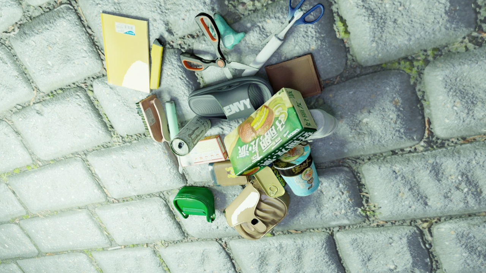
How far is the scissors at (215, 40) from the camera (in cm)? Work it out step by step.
Edges: (201, 13), (255, 72)
Real size parallel to the image plane ≈ 20.2 cm
Apparent size = sqrt((255 - 201)^2 + (72 - 13)^2) = 80 px
Focal length ≈ 350 px
Distance = focal length * real size / apparent size = 350 * 20.2 / 80 = 88.4 cm
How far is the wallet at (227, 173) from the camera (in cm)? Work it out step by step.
Edges: (212, 179), (249, 177)
Real size parallel to the image plane ≈ 11.4 cm
Apparent size = sqrt((249 - 212)^2 + (179 - 177)^2) = 37 px
Distance = focal length * real size / apparent size = 350 * 11.4 / 37 = 107.8 cm
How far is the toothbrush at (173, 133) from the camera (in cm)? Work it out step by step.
Edges: (168, 100), (181, 173)
Real size parallel to the image plane ≈ 21.9 cm
Apparent size = sqrt((181 - 168)^2 + (173 - 100)^2) = 74 px
Distance = focal length * real size / apparent size = 350 * 21.9 / 74 = 103.6 cm
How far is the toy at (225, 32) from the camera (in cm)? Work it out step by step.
Edges: (213, 14), (243, 36)
Real size parallel to the image plane ≈ 9.2 cm
Apparent size = sqrt((243 - 213)^2 + (36 - 14)^2) = 37 px
Distance = focal length * real size / apparent size = 350 * 9.2 / 37 = 87.0 cm
